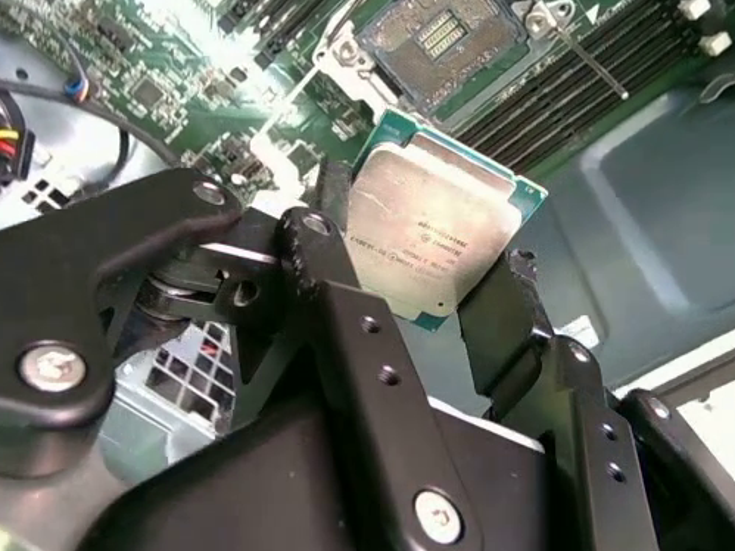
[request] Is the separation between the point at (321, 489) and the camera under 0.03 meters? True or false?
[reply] false
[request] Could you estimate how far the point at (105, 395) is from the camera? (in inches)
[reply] 2.5 inches
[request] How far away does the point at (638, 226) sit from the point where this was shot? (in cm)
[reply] 23.6 centimeters
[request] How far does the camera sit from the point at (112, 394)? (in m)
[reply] 0.065 meters
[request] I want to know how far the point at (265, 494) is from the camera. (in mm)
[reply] 64 millimeters
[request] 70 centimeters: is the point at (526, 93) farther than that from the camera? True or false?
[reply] false
